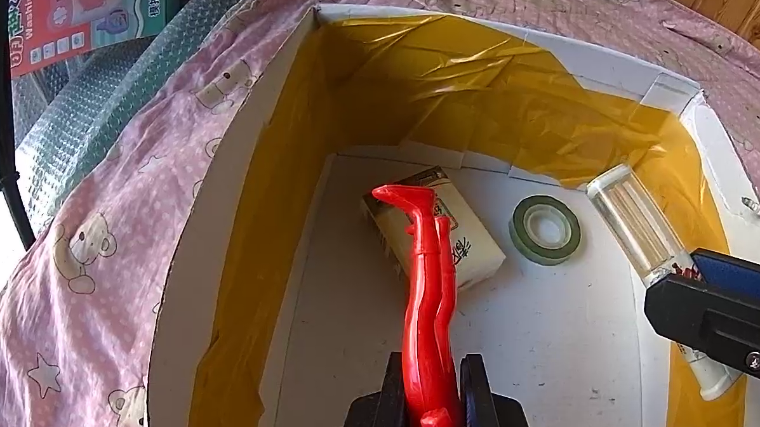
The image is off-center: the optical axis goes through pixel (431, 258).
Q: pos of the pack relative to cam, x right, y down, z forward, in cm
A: (2.2, -0.9, 21.8)
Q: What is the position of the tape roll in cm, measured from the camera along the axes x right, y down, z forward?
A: (7.4, -2.2, 25.0)
